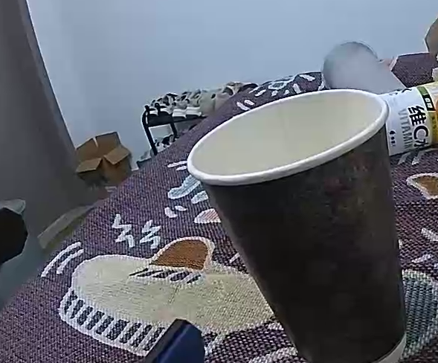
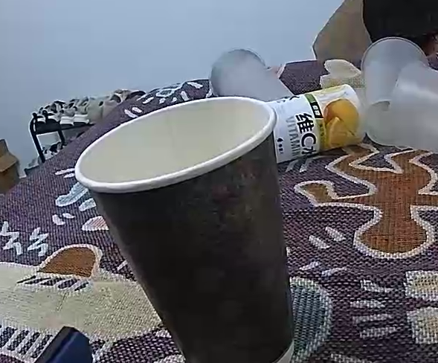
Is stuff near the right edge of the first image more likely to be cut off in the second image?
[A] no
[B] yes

A

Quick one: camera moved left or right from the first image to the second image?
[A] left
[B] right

B

